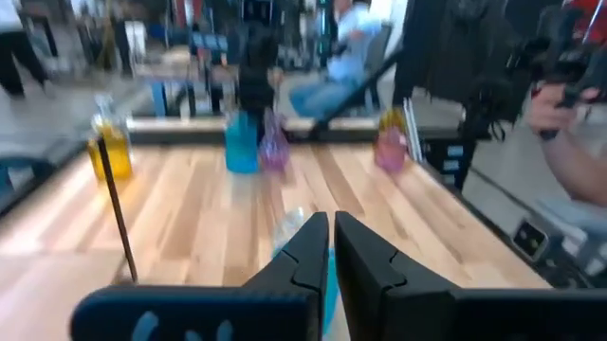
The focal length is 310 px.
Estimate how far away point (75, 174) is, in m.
0.573
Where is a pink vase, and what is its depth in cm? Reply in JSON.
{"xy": [391, 145], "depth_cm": 63.9}
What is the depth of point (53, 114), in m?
3.336
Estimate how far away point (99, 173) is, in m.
0.560
